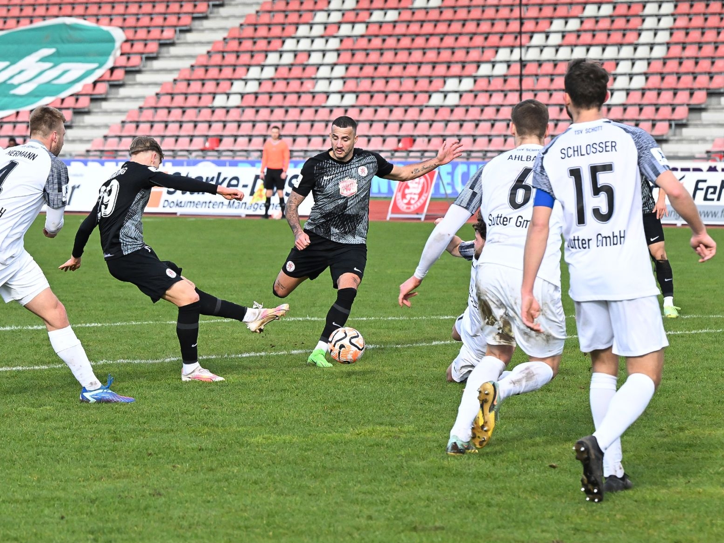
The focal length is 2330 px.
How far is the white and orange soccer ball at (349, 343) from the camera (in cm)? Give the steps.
Endpoints: (347, 327), (347, 363)
Physical size ≈ 27.0 cm
Apparent size = 363 − 327 = 36 px
Depth = focal length × physical size / apparent size = 2330 × 27.0 / 36 = 1747.5 cm
